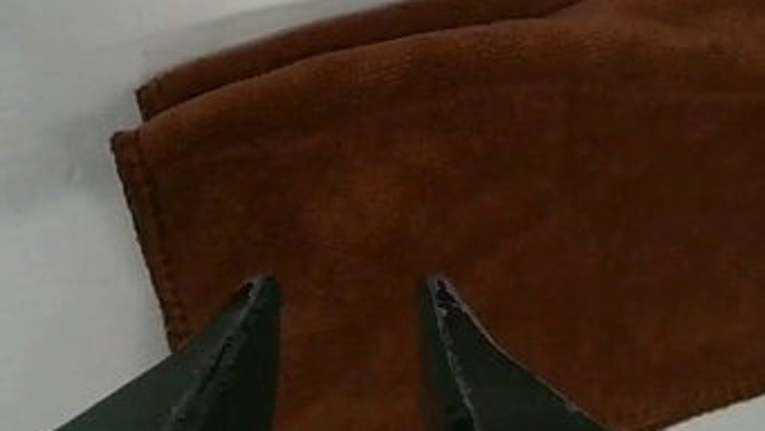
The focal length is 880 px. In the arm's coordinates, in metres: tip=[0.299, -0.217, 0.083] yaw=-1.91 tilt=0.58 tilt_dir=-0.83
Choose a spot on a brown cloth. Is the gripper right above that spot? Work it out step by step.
Brown cloth: at (721, 164)
Spot straight below the gripper: (283, 167)
Gap right in the image ~ 0.120 m
Gap up in the image ~ -0.012 m
Image right, in the arm's axes = (cos(yaw), sin(yaw)) = (cos(-1.91), sin(-1.91)) = (-0.333, -0.943)
Image up, in the arm's axes = (-sin(yaw), cos(yaw)) = (0.943, -0.333)
Move = gap right * image right + gap up * image up = 0.120 * (-0.333, -0.943) + (-0.012) * (0.943, -0.333) = (-0.051, -0.109) m
New position = tip + move = (0.299, -0.217) + (-0.051, -0.109) = (0.248, -0.326) m
Length of the move = sqrt((-0.051)**2 + (-0.109)**2) = 0.120 m
Lined up (within 0.02 m)? 0.120 >= 0.02, so no
